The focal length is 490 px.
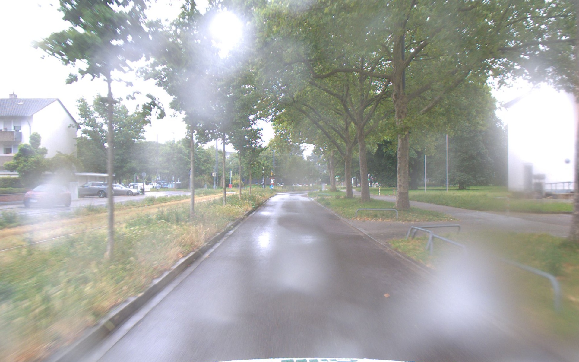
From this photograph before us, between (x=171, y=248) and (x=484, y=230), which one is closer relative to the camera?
(x=171, y=248)

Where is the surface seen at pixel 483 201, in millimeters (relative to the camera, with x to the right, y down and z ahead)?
(10555, 1247, 27099)

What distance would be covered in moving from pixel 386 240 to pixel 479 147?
51.3 meters

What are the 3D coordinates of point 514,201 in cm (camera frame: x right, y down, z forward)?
(1127, 116, 2492)

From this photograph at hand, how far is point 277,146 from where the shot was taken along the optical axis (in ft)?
226

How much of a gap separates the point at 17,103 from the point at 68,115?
6.13 m

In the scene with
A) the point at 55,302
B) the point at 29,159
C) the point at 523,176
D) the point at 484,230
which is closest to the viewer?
the point at 55,302

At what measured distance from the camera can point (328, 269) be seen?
8598 millimetres

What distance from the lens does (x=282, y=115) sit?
41835 mm

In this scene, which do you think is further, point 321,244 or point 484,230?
point 484,230

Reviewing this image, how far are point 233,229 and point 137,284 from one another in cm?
771

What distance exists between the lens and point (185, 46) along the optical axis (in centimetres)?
855

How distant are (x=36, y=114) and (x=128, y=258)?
57.7 metres

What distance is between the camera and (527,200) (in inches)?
1035

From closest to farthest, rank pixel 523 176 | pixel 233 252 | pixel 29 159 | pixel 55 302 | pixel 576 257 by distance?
pixel 55 302, pixel 576 257, pixel 233 252, pixel 29 159, pixel 523 176

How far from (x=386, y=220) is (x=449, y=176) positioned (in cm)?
4317

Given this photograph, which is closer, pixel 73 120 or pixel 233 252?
pixel 233 252

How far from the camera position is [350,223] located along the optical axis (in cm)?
1900

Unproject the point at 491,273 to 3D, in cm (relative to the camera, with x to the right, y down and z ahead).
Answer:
(316, 146, 781)

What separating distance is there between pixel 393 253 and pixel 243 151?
66.9 feet

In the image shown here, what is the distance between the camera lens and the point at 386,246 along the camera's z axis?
38.9ft

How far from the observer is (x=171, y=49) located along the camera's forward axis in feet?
25.9

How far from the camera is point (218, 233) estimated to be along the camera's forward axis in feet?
43.6
